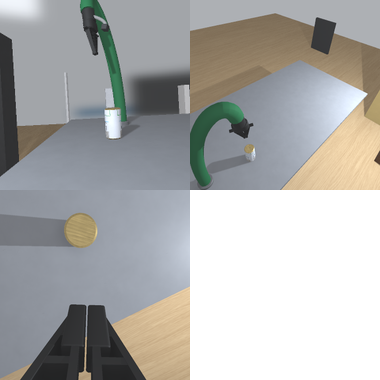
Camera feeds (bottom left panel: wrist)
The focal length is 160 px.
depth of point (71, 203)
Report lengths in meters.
0.408 m.
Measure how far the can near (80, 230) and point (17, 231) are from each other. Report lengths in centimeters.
19.6 cm.
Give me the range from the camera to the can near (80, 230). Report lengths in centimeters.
31.2 cm.
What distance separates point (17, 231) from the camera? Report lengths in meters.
0.405 m.
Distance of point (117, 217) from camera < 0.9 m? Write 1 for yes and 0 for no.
1
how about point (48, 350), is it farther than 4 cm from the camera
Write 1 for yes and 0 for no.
1
